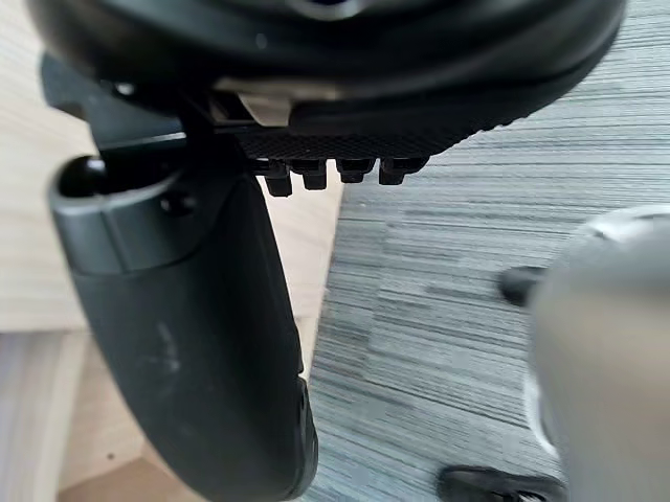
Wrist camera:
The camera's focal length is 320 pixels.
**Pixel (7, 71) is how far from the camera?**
roughly 0.202 m

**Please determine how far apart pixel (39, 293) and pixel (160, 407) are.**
roughly 0.274 m

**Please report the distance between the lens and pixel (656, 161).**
roughly 0.491 m

